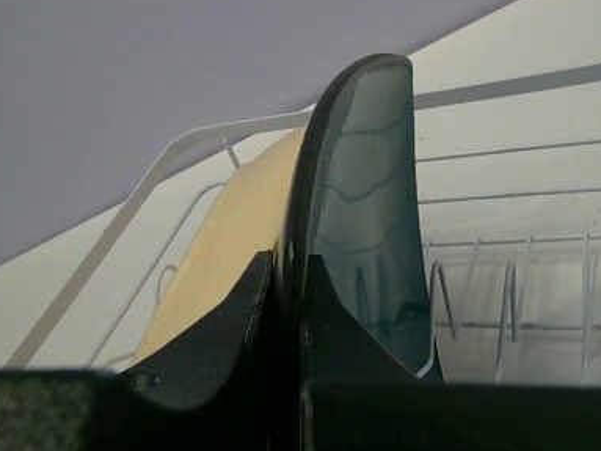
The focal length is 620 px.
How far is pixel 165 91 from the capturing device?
1.864 feet

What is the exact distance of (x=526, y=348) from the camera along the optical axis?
1.042ft

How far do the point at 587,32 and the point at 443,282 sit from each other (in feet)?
0.95

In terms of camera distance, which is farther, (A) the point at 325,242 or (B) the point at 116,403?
(A) the point at 325,242

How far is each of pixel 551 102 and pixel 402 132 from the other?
30.6 centimetres

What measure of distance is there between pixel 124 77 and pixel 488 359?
40.0 cm

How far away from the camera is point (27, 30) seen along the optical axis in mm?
509

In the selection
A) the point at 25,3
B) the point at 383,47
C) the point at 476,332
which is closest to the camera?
the point at 476,332

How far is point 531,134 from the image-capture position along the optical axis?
44.0 cm

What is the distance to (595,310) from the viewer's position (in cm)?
31.7

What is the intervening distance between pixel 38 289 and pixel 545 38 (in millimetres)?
500

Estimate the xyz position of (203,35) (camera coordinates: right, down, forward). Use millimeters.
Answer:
(-87, -171, 547)

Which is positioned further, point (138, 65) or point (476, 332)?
point (138, 65)

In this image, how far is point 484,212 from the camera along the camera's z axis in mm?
402

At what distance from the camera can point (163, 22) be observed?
0.53 meters

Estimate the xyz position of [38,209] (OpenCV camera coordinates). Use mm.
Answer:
(-255, -16, 601)

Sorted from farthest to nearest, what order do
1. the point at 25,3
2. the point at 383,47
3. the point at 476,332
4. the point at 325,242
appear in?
1. the point at 383,47
2. the point at 25,3
3. the point at 476,332
4. the point at 325,242

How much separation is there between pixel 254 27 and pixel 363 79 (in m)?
0.41

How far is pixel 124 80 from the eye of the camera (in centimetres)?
55.2

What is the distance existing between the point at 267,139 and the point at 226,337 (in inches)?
19.68

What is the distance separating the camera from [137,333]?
454 mm

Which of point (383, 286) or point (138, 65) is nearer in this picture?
point (383, 286)

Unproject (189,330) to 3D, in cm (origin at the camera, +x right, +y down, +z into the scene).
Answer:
(-1.8, 1.7, 9.9)
